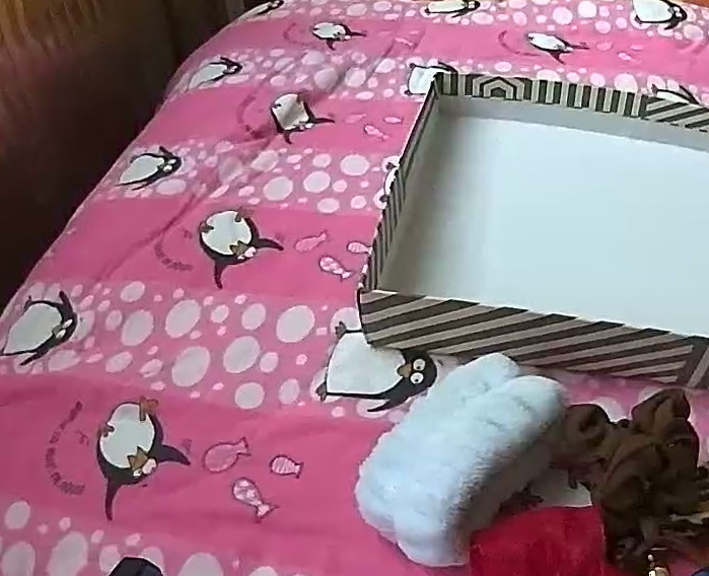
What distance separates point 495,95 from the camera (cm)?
Approximately 41.9 cm.

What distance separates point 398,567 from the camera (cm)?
Approximately 21.3 cm.

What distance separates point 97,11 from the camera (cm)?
Approximately 56.7 cm.

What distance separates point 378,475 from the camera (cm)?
Approximately 21.0 cm.

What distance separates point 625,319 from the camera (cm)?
Approximately 28.9 cm.

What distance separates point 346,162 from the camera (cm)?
Approximately 40.7 cm.

